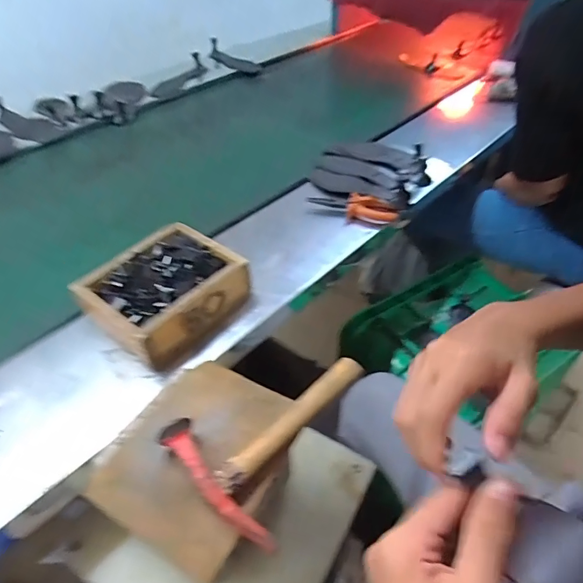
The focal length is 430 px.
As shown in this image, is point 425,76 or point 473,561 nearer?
point 473,561

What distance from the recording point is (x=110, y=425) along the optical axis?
0.491 metres

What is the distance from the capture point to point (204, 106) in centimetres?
104.7

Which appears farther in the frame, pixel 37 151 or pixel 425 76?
pixel 425 76

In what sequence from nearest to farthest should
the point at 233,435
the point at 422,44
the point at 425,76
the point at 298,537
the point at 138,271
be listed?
1. the point at 233,435
2. the point at 298,537
3. the point at 138,271
4. the point at 425,76
5. the point at 422,44

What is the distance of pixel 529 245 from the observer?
0.871 meters

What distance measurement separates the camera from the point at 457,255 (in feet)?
3.264

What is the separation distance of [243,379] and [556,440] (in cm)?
120.6

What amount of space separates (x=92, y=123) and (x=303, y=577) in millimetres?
1077

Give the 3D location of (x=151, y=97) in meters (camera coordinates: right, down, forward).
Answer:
(-0.362, -0.503, 1.144)

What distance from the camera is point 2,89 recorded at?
2.013 metres

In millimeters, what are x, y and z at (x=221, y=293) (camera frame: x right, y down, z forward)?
(-91, 4, 560)

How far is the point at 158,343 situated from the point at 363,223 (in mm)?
404

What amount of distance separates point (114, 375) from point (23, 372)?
0.112 metres

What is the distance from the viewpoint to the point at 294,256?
2.229 feet

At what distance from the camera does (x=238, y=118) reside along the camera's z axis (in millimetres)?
1035

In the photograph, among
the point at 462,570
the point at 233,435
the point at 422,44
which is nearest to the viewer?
the point at 462,570

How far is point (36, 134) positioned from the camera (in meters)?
1.040

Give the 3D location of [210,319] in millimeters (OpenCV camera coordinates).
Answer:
(-107, 38, 564)

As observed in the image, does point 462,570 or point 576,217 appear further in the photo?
point 576,217

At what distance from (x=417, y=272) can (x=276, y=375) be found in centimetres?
52.2

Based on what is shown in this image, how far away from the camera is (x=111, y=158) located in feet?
3.245

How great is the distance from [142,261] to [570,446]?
1.326 m
